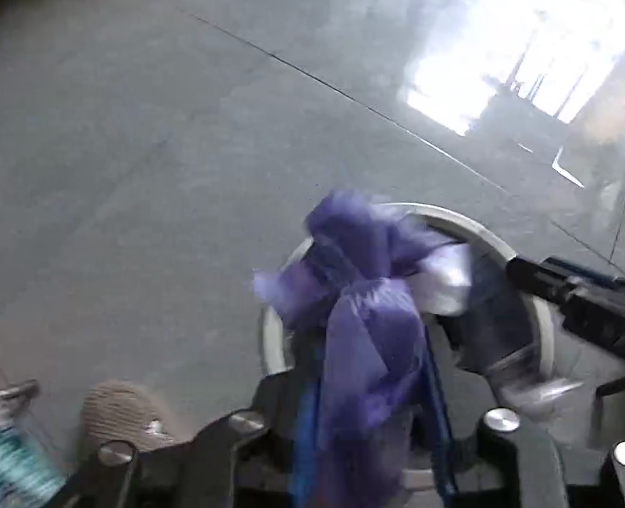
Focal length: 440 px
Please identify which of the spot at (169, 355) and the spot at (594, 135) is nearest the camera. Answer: The spot at (169, 355)
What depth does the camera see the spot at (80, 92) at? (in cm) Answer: 79.7 centimetres
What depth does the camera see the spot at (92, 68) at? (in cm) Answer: 83.2 centimetres
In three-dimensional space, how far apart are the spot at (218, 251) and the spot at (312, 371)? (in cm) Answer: 57.0 centimetres
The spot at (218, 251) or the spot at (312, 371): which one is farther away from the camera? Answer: The spot at (218, 251)
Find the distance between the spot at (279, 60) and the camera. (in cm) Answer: 84.4 centimetres
